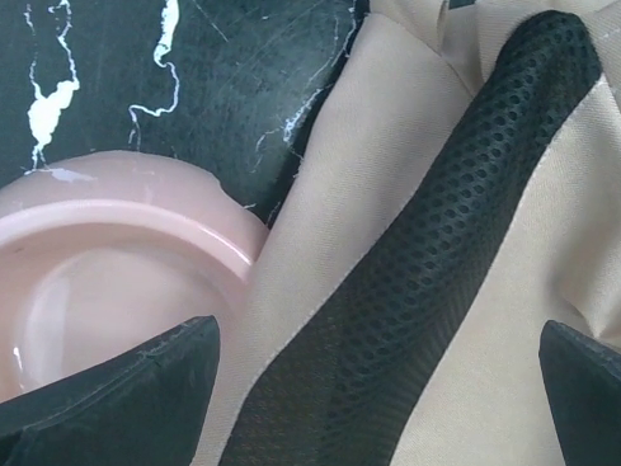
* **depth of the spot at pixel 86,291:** 24.0 cm
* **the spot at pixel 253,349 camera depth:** 20.3 cm
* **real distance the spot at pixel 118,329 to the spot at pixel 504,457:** 17.8 cm
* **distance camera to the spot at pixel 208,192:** 22.4 cm
